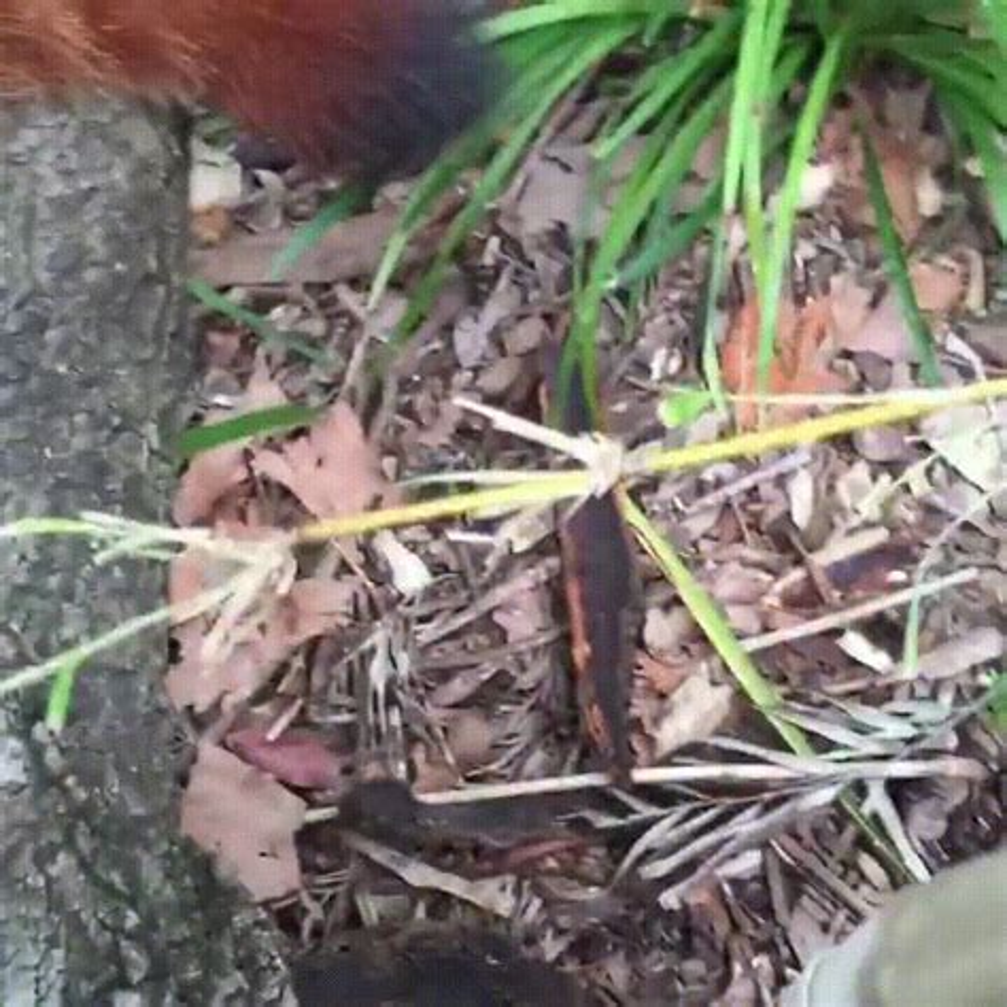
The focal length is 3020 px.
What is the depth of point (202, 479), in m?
1.489
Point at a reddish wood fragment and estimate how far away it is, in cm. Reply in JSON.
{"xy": [598, 589], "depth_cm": 146.1}
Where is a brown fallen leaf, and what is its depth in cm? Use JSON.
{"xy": [255, 644], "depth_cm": 146.9}
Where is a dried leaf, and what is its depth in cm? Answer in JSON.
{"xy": [243, 823], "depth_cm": 144.1}
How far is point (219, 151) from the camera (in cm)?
153.2
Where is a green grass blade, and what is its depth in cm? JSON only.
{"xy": [793, 198], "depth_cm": 143.5}
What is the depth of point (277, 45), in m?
1.273
